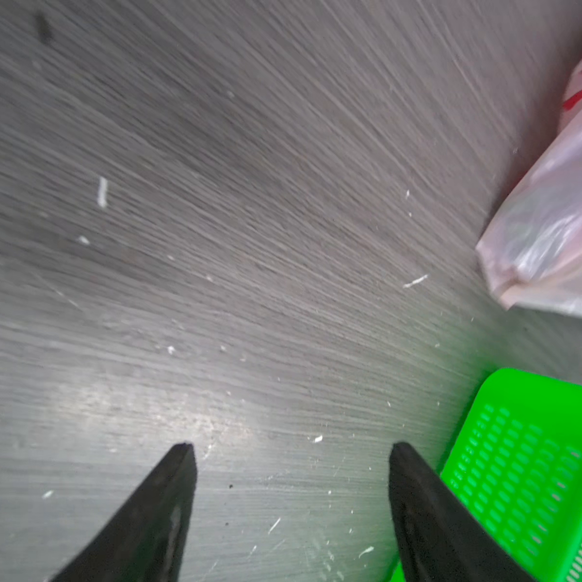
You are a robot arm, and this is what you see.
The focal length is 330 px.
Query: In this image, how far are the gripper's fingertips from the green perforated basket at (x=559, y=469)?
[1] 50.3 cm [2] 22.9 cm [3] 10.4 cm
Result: 2
